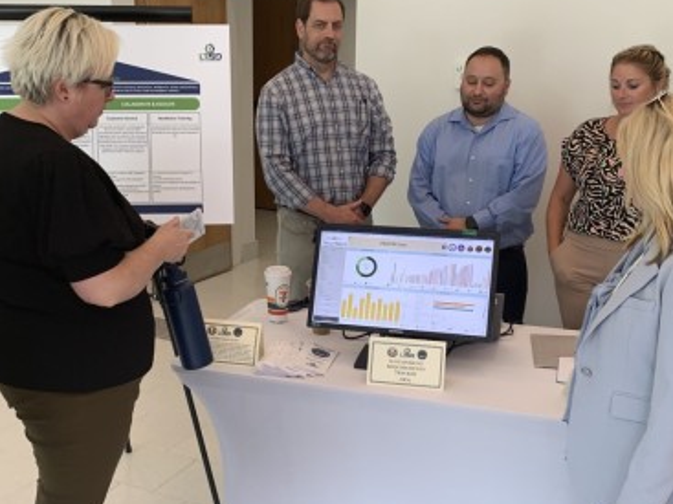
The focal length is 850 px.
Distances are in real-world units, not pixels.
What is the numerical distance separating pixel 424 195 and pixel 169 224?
5.50ft

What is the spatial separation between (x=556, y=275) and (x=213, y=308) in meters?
2.42

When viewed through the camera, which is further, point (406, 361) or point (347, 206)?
point (347, 206)

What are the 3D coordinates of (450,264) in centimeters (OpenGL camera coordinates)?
(28, -3, -212)

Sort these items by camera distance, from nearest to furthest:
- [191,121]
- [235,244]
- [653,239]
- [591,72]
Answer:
[653,239] < [191,121] < [591,72] < [235,244]

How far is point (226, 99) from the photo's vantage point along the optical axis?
2.97m

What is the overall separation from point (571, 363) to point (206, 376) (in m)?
0.91

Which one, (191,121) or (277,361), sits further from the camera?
(191,121)

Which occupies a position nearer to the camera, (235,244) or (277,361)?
(277,361)

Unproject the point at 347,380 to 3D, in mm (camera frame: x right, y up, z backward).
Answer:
(26, -312, -2059)

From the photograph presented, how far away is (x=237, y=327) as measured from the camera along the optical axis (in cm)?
215

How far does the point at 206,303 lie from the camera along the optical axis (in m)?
5.09

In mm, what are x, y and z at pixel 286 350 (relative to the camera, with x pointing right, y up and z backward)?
(-128, -257, -2196)

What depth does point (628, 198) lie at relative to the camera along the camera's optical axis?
161 centimetres

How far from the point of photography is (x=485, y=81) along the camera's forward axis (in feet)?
10.3

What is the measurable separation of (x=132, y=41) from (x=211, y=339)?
4.22 ft

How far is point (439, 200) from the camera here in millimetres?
3342

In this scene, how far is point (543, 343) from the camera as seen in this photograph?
229 cm

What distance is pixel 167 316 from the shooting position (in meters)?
2.03

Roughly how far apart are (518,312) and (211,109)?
4.63 feet

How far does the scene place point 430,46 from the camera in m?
4.05

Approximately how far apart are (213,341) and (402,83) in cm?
234

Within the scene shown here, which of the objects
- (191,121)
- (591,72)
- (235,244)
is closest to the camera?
(191,121)
